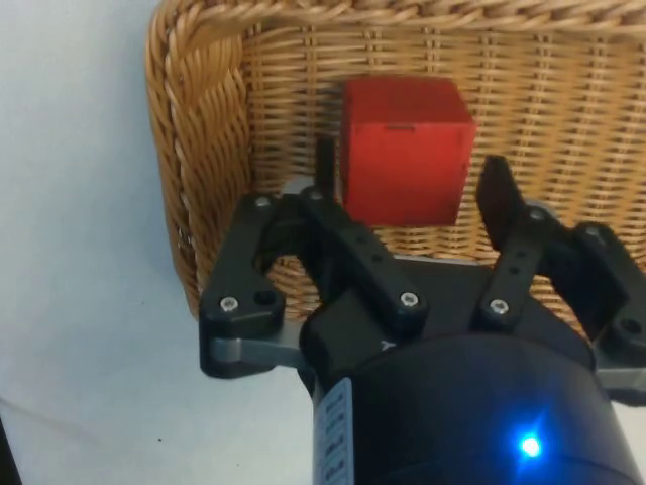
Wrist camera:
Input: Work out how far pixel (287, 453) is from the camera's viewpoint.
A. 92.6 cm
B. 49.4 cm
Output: B.
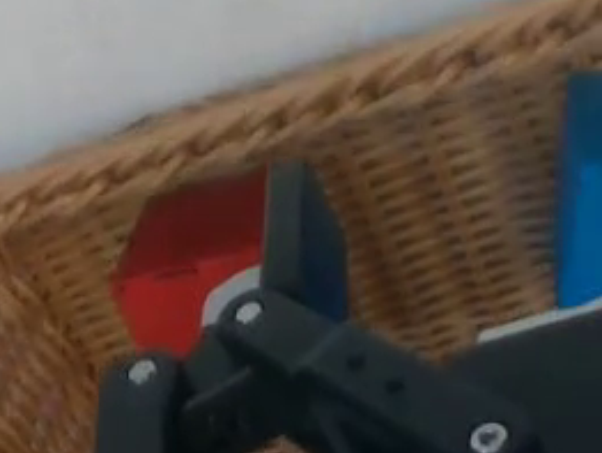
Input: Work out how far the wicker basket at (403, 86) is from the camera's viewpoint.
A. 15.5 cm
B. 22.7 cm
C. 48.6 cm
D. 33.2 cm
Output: D.
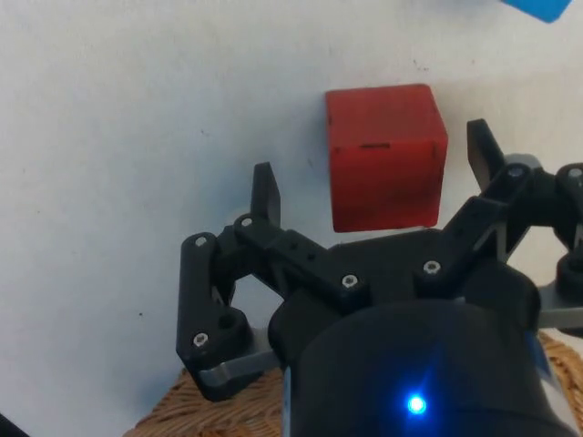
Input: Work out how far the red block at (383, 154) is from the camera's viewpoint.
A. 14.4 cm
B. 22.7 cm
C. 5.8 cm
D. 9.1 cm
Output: B.
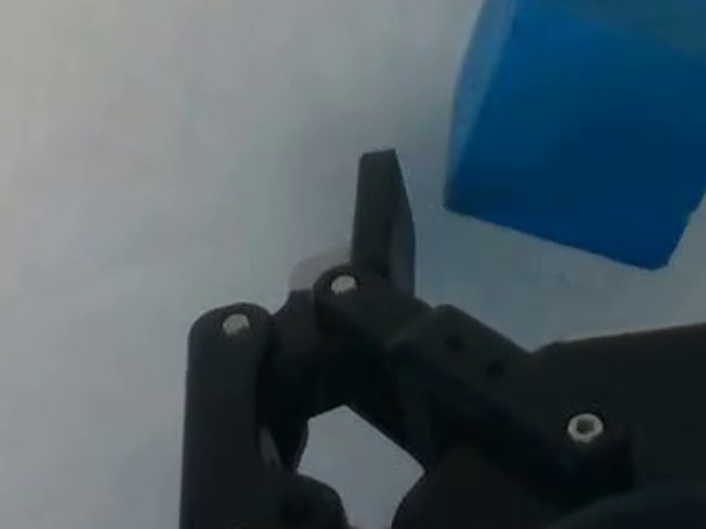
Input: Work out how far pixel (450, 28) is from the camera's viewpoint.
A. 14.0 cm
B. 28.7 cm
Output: B.
